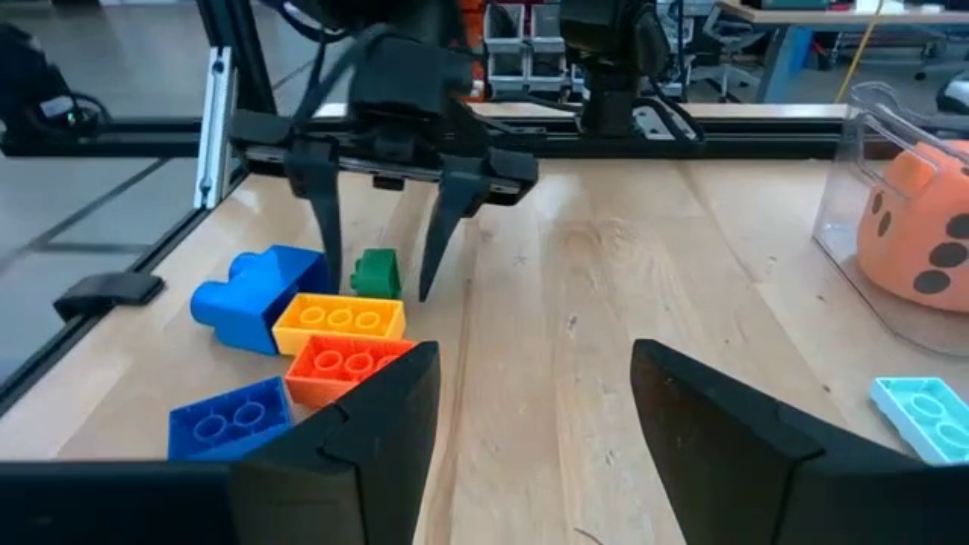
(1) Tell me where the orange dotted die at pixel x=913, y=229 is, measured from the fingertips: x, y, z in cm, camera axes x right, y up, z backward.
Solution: (23.6, 4.6, -17.2)
